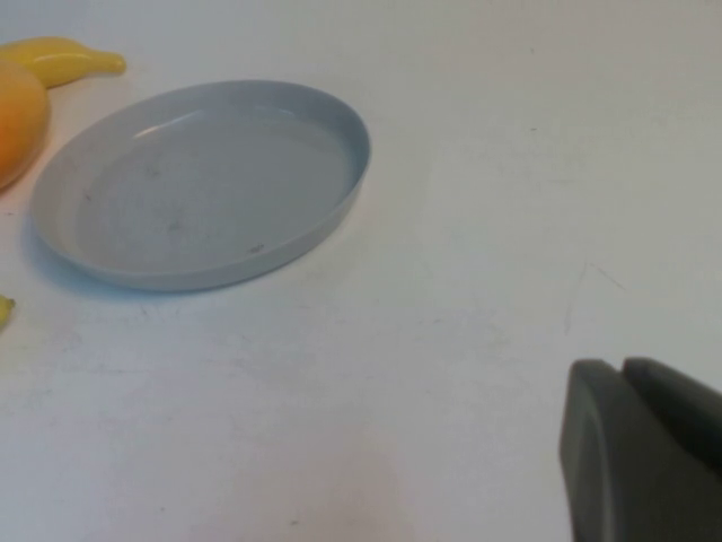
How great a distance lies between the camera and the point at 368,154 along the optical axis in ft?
1.25

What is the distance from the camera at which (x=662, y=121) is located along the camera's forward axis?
1.327 ft

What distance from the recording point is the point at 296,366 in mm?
291

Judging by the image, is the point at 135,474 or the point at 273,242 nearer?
the point at 135,474

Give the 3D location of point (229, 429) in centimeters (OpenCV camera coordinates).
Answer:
(-5.1, 5.7, 27.1)

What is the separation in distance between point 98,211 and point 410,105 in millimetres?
203

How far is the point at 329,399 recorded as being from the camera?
0.28m

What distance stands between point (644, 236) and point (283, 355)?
0.18 meters

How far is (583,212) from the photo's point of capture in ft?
1.15

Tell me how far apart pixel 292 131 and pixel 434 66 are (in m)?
0.12

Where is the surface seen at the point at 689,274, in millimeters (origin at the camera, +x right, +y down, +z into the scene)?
(149, -5, 310)

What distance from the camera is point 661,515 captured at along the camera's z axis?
2.75 inches

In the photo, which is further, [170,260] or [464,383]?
[170,260]

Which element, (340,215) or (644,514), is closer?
(644,514)

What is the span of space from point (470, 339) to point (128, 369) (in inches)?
5.88

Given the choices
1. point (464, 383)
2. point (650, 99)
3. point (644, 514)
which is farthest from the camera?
point (650, 99)

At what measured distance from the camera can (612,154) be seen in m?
0.38

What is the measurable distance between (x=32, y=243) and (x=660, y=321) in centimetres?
31.7

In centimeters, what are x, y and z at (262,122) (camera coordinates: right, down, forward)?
(-6.1, -10.4, 43.5)

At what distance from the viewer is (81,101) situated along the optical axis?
0.49 metres

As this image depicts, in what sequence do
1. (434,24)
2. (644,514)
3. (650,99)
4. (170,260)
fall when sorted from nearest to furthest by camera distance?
(644,514)
(170,260)
(650,99)
(434,24)

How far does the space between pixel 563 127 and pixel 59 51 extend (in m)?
0.36

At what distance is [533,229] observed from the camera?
0.34m
